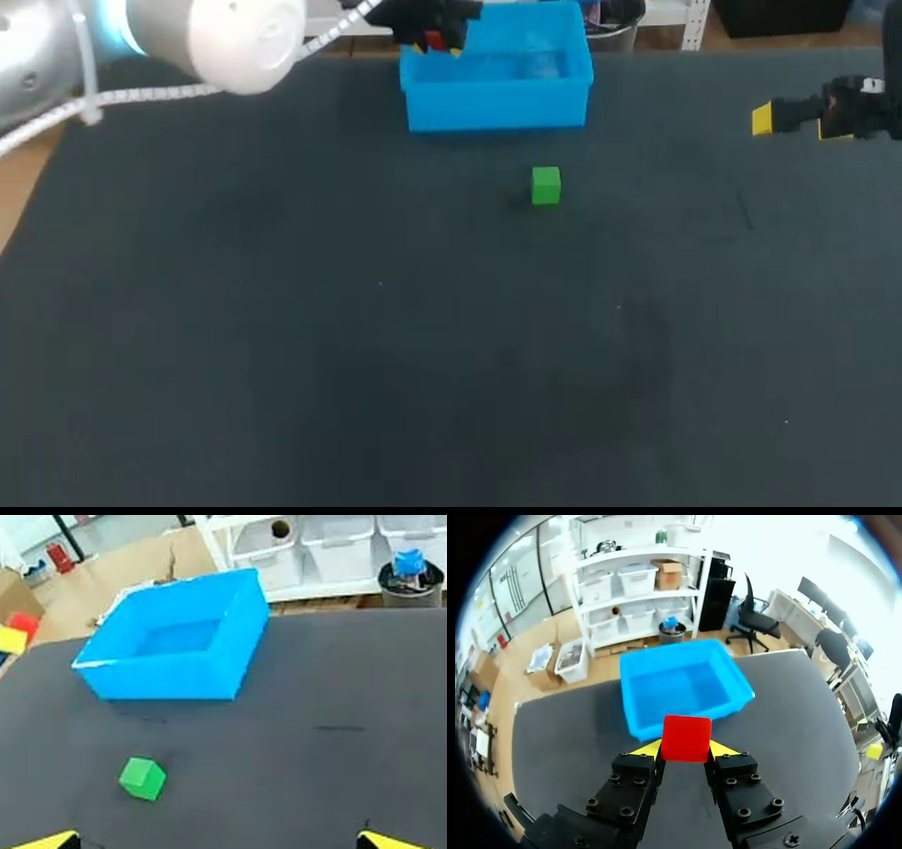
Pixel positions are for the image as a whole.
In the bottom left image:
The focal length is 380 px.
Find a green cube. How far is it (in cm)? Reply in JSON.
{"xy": [143, 778], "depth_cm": 35.1}
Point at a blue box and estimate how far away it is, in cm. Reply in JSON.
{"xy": [153, 682], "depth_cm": 43.9}
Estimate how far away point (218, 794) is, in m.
0.34
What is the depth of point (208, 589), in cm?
49.9
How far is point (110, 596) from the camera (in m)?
2.79
